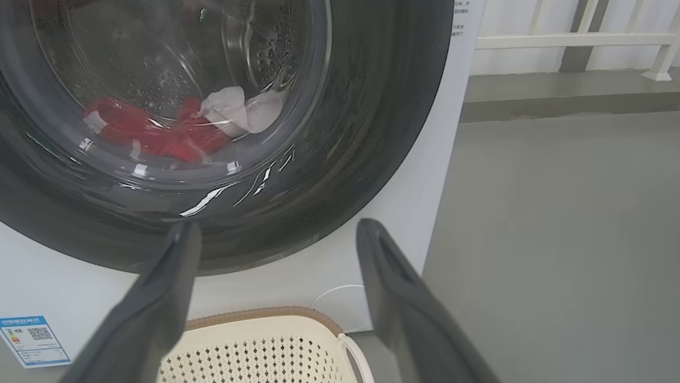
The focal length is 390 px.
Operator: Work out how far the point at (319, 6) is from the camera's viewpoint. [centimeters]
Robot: Somewhere near 35.2cm.
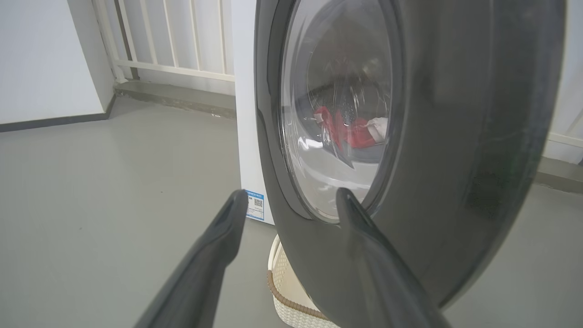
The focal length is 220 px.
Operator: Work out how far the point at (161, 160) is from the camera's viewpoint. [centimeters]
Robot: Somewhere near 101.2cm.
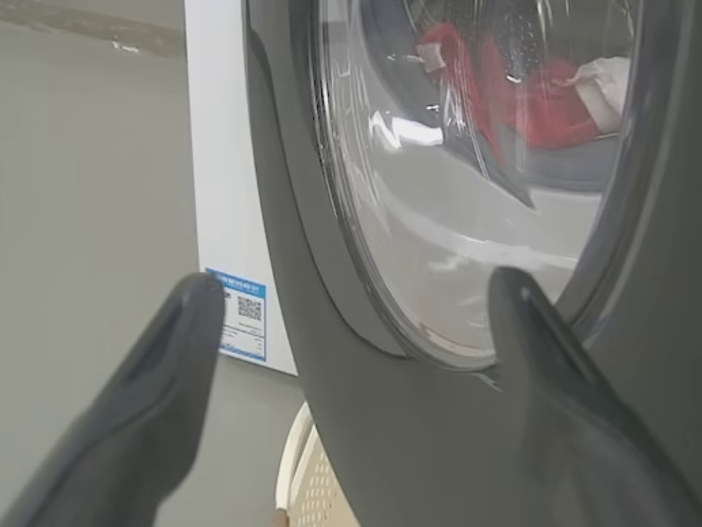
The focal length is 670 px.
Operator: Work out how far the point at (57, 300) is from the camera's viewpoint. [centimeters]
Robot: Somewhere near 81.7cm.
